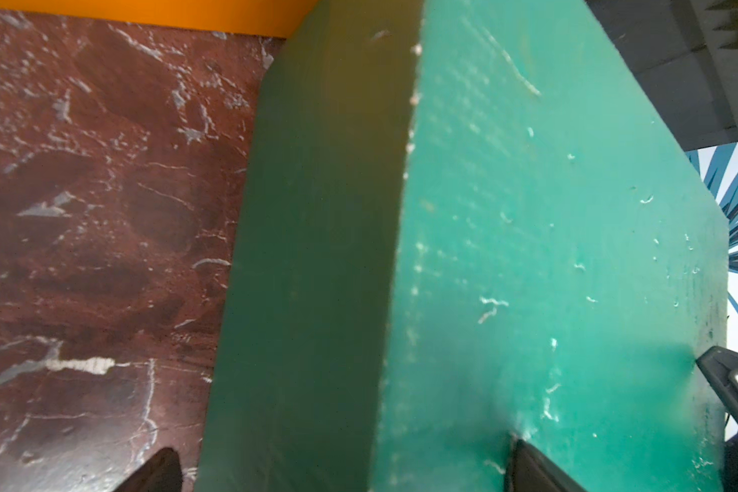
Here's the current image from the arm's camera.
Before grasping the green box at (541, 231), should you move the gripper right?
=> yep
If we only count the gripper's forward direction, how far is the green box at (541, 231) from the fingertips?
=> 3.2 cm
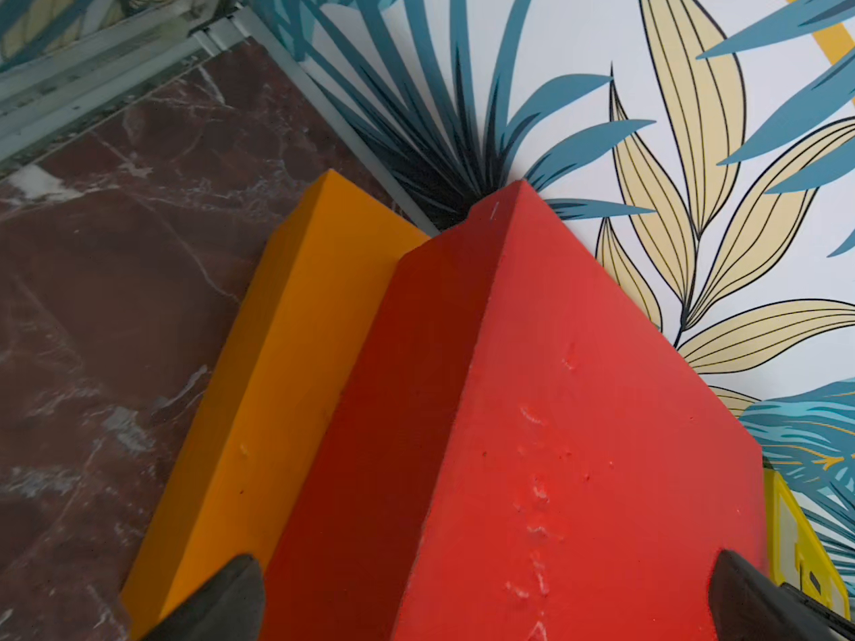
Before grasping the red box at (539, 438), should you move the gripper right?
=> yep
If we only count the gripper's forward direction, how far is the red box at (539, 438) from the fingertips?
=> 10.2 cm
